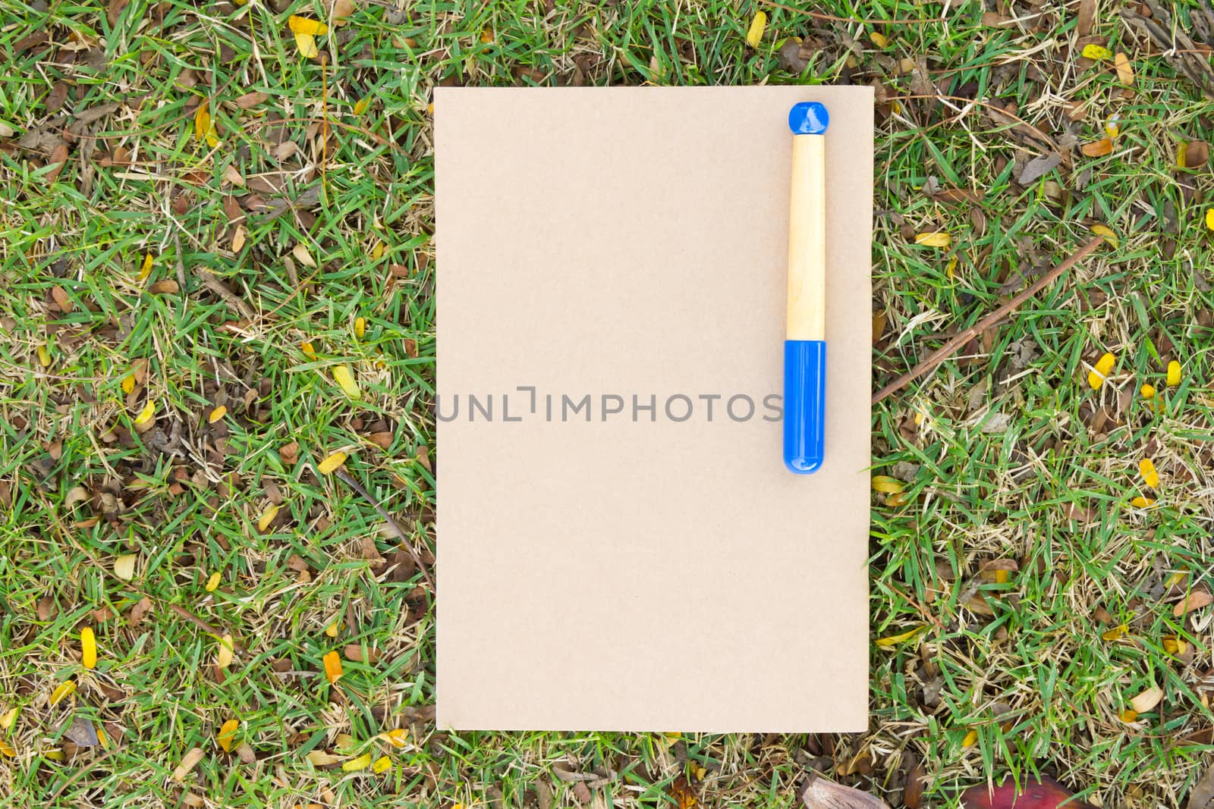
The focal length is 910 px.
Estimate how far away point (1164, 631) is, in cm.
30.9
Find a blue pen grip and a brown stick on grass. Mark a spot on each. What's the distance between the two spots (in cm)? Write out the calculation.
Blue pen grip: pixel (805, 404), depth ≈ 29.7 cm
Brown stick on grass: pixel (987, 321), depth ≈ 30.3 cm
Gap in the image plane ≈ 6.8 cm
Depth gap = 30.3 - 29.7 = 0.6 cm
Total distance = √(gap in the image plane² + depth gap²) = √(6.8² + 0.6²) = 6.8 cm
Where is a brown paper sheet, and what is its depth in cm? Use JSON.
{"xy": [643, 490], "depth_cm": 30.9}
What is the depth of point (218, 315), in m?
0.314
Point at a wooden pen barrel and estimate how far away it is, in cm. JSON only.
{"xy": [806, 239], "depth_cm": 29.6}
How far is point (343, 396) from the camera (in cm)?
31.1
